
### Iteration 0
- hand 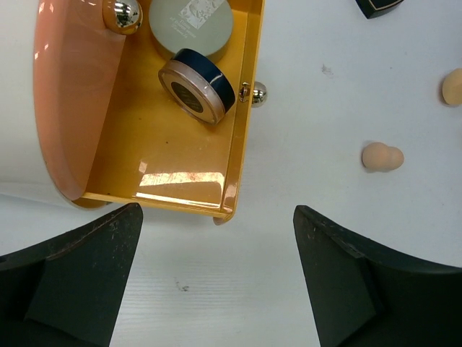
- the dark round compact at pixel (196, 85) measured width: 5.8 centimeters.

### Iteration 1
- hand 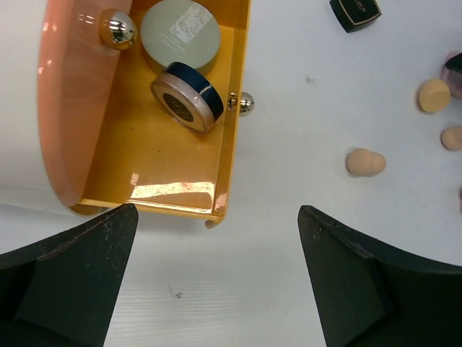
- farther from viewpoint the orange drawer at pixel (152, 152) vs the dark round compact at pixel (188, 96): The orange drawer.
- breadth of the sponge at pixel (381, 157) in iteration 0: 3.8 centimeters.
